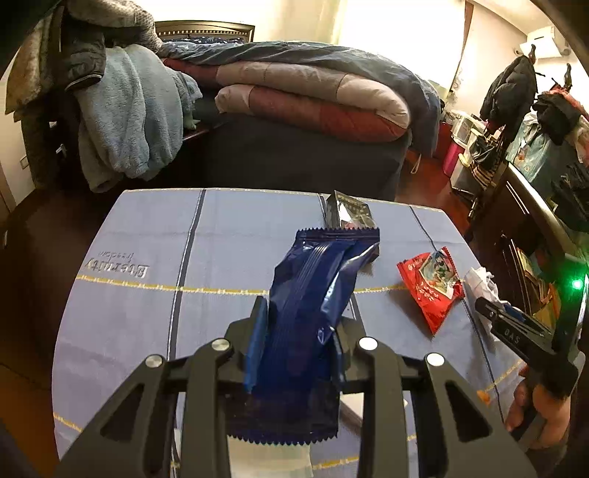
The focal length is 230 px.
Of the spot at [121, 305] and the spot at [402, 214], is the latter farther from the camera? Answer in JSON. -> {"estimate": true}
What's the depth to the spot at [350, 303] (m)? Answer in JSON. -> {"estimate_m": 0.210}
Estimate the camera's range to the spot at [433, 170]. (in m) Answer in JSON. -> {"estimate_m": 1.955}
